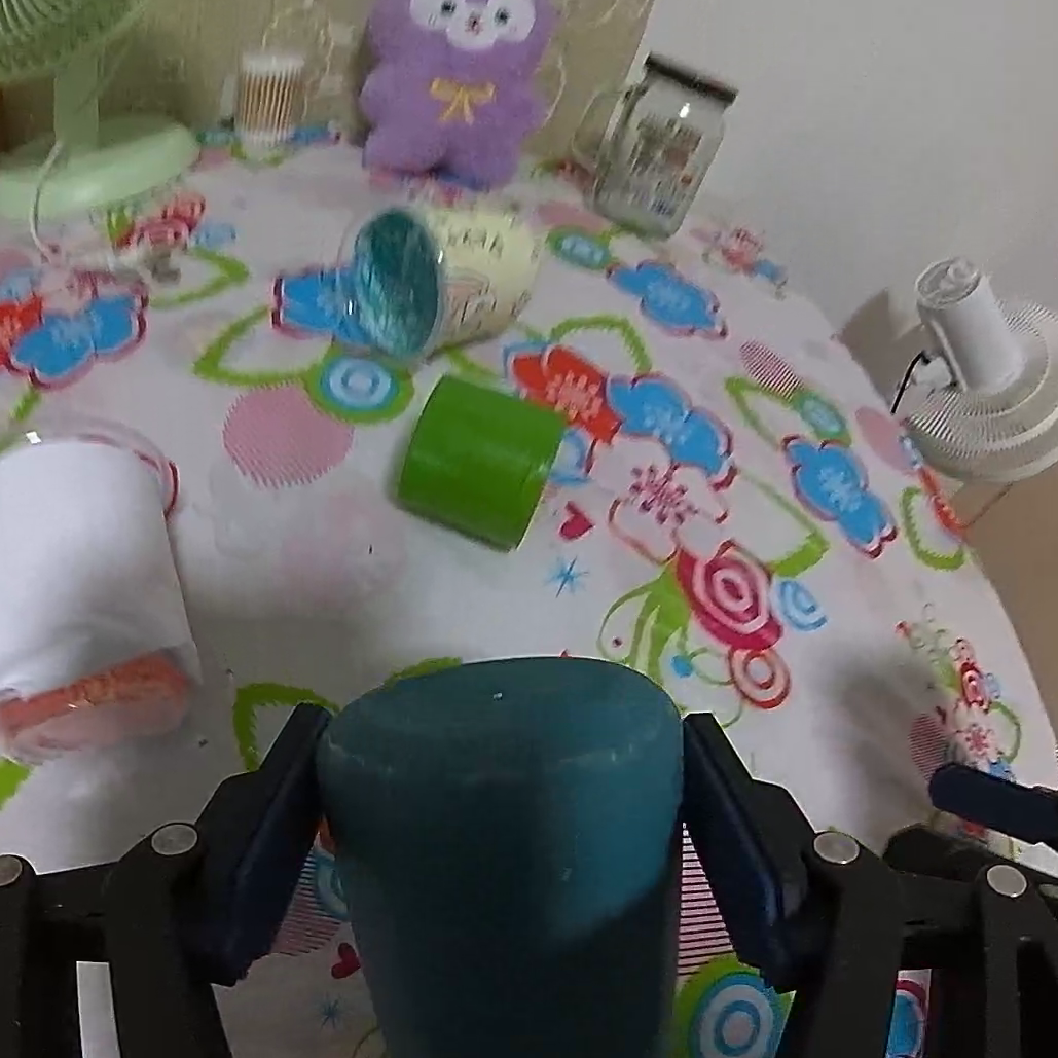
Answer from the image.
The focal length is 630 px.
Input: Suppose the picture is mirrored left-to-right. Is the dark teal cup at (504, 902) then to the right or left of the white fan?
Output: Right
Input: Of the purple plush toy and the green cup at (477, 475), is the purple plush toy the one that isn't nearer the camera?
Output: Yes
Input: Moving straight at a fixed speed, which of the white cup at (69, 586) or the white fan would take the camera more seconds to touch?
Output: The white fan
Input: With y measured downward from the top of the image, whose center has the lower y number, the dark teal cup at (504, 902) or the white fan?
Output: The white fan
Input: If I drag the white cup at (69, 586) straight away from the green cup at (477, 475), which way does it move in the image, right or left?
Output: Left
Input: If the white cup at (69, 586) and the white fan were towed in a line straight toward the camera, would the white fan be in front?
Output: No
